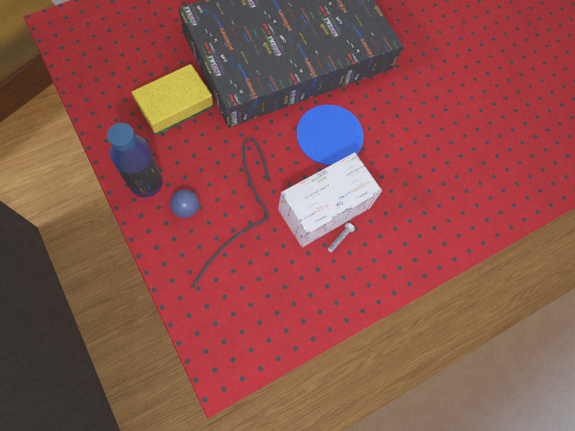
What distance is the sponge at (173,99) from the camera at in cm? Around 69.3 cm.
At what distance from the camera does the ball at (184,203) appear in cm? Around 63.7 cm.
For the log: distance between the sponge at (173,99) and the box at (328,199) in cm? Around 27.4 cm.
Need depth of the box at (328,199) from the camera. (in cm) Around 62.1 cm.
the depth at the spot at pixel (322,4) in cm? Around 74.1 cm.
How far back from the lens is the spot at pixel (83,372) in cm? Around 118.0 cm.
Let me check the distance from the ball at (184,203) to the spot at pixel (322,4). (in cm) Around 38.2 cm.
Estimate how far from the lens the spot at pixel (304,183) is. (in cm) Around 62.6 cm.
